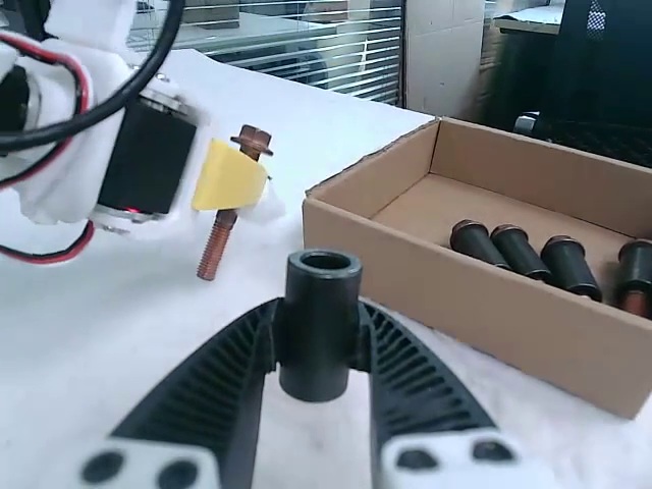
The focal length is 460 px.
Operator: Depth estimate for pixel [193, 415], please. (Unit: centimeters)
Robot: approximately 8.6 cm
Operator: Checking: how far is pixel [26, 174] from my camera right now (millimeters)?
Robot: approximately 121 mm
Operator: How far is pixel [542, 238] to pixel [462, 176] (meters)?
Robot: approximately 0.076 m
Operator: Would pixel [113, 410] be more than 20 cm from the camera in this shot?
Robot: no
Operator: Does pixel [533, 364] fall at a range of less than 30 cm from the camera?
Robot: yes
